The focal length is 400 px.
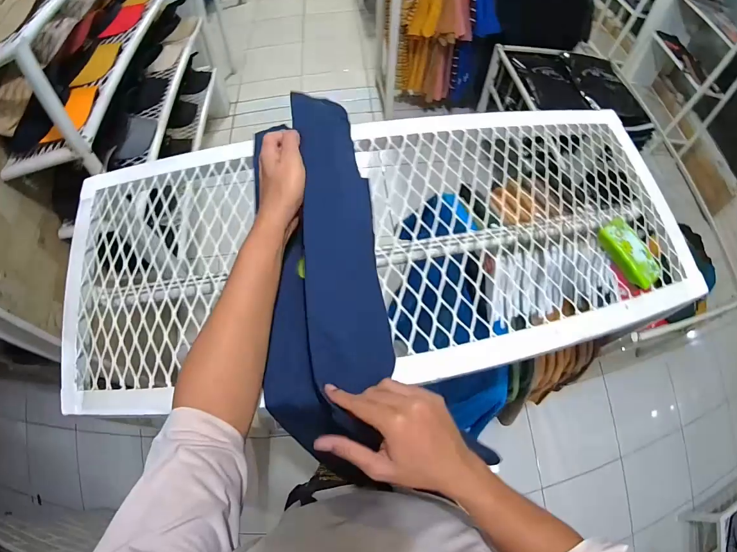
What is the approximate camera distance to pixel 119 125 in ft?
2.708

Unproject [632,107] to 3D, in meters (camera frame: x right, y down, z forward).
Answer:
(1.025, -0.644, 1.187)

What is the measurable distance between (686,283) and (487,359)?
0.360m

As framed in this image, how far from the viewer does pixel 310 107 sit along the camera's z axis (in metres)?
0.486

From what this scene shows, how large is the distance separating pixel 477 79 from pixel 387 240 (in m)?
1.475

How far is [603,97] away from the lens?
47.11 inches

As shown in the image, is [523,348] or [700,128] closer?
[523,348]

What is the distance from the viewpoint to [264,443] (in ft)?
4.371

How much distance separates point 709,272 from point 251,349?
1366 mm

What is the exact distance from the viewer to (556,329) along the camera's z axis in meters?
0.454

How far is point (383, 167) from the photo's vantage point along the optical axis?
554mm

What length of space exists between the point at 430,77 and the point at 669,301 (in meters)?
1.605

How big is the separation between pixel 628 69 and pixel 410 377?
2.363m

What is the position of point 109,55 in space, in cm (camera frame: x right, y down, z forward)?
(-60.5, -47.8, 65.0)

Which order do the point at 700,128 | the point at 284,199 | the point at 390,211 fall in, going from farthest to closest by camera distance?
the point at 700,128, the point at 390,211, the point at 284,199

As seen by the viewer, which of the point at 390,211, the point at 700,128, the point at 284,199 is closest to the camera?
the point at 284,199

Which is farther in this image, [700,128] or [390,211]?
[700,128]

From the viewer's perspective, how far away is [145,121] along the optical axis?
92.8 cm

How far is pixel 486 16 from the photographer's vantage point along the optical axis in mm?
1294

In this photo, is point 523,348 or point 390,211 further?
point 390,211

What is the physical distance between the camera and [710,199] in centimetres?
164.0

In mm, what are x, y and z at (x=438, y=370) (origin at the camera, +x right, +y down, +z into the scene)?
(78, 109, 439)

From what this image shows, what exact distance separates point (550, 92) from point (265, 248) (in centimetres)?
126.3
